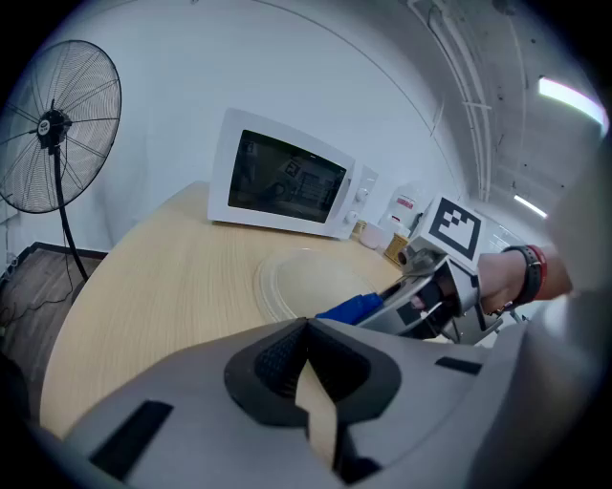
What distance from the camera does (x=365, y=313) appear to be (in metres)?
0.140

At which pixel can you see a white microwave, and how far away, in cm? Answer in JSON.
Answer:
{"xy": [286, 186], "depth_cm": 33.4}

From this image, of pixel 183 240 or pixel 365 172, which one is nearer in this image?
pixel 183 240

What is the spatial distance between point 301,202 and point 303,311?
27.3 cm

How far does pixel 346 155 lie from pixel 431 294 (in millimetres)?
362

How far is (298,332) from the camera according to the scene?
90 mm

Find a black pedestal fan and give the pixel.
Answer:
(57, 125)

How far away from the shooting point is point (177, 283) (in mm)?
153

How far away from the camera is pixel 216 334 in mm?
124

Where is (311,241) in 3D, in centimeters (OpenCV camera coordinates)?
(1.4, -1.3, 42.5)

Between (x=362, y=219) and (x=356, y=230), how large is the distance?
92.9 cm

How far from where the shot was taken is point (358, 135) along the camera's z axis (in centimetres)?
99.5

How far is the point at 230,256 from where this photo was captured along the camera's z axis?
243 mm

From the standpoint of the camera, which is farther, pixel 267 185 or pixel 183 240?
pixel 267 185

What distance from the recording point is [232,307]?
0.161 m

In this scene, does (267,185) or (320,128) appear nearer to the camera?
(267,185)

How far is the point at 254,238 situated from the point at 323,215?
0.679 ft

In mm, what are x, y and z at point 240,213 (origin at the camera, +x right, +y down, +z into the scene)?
(-157, -77, 321)

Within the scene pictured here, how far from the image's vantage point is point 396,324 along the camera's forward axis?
0.114m
